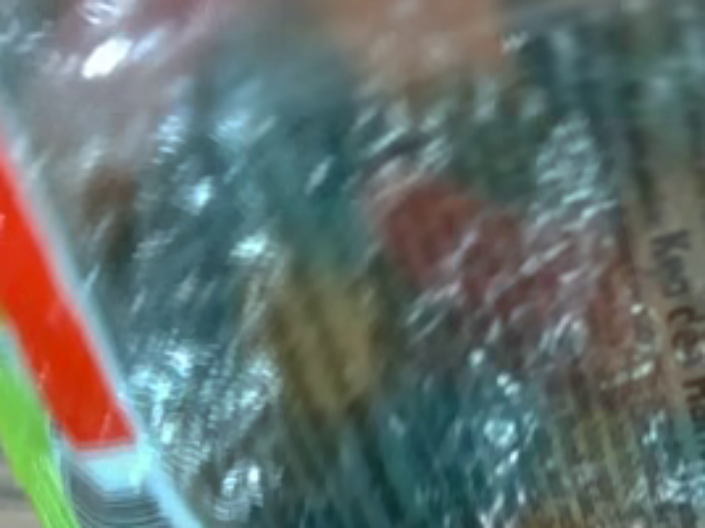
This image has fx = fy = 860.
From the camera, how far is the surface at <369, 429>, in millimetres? 87mm
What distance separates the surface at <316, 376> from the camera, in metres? 0.087m
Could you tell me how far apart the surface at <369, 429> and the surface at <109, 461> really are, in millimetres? 28mm
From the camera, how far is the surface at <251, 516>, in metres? 0.090m
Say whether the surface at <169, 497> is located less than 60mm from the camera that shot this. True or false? false
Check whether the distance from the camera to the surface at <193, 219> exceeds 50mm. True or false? true
